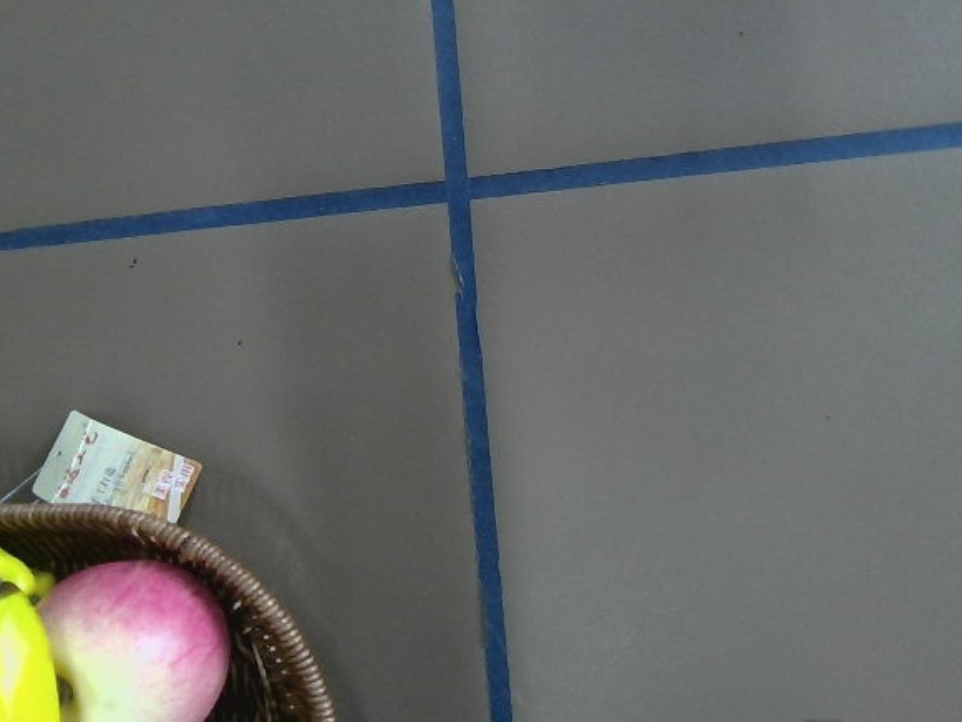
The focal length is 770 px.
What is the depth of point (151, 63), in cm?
36.4
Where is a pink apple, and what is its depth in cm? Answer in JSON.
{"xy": [140, 641], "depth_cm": 29.6}
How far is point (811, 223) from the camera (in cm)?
32.4
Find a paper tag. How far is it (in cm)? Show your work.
Location: (116, 465)
Edges: (49, 452), (183, 508)
Apparent size = √((183 - 49)² + (508 - 452)²) = 145 px
Real size ≈ 7.3 cm
Depth = focal length × real size / apparent size = 770 × 7.3 / 145 = 38.8 cm
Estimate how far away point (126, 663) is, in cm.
29.1
